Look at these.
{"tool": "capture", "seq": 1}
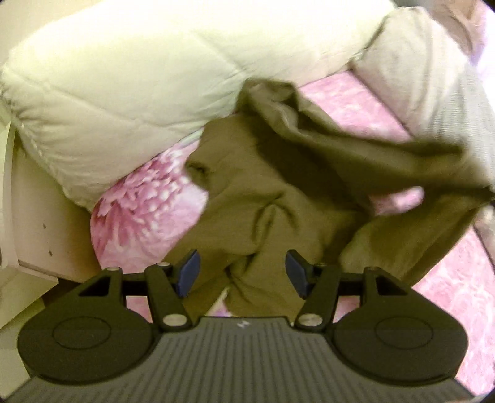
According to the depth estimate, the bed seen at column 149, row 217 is 35 cm from the camera.
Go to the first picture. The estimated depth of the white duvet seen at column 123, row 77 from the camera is 28 cm.
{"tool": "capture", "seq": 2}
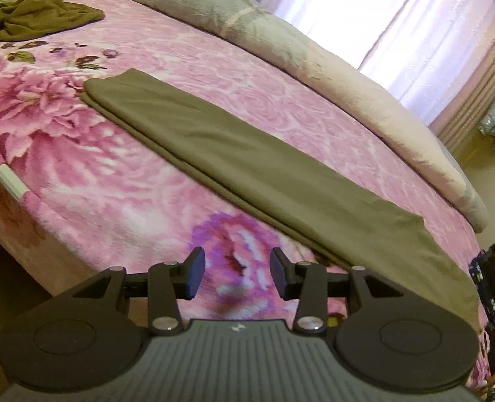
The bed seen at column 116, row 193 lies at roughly 19 cm from the camera.
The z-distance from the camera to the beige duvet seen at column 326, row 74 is 68 cm.
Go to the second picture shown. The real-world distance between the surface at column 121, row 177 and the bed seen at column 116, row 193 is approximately 2 cm.
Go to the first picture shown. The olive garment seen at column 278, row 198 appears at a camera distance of 30 cm.
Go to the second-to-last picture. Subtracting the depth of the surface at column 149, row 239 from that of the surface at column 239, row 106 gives 9 cm.
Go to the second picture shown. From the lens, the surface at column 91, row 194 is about 18 cm away.
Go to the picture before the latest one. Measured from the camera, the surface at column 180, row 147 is 41 cm away.
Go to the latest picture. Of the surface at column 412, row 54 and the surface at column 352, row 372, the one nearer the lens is the surface at column 352, row 372.
